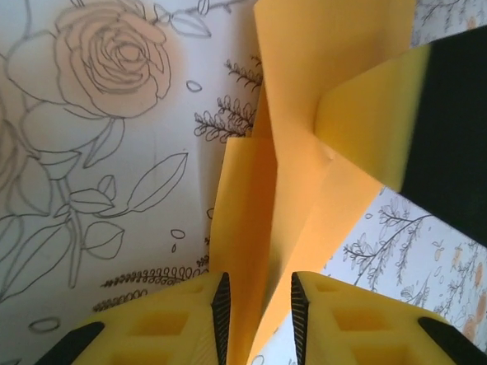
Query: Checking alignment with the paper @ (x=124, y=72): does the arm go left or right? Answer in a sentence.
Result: With the gripper as reference, the paper @ (x=124, y=72) sits to the left.
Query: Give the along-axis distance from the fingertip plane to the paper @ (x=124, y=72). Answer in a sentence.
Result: In the gripper's forward direction, the gap from the tips to the paper @ (x=124, y=72) measures 0.009 m.
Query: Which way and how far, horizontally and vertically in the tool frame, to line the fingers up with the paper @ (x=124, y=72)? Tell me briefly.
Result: Move the gripper 0.033 m left and 0.059 m up.
